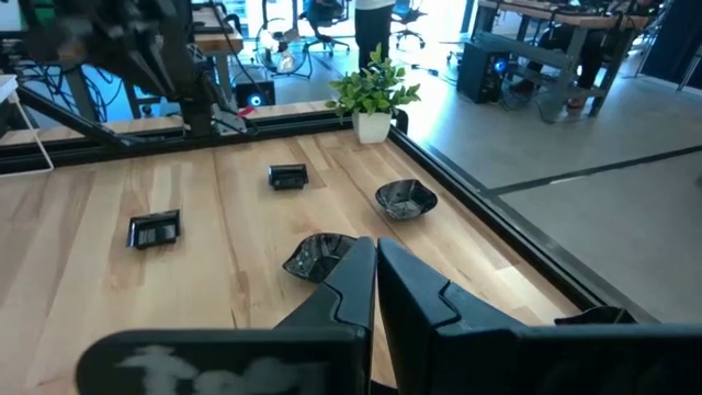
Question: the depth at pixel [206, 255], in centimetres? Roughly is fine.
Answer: 44

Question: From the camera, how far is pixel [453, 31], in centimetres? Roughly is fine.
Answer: 502

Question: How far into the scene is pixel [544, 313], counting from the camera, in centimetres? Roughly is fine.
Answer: 39

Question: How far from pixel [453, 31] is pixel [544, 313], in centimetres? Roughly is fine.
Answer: 538

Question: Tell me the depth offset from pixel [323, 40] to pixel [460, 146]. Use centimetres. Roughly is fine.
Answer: -167

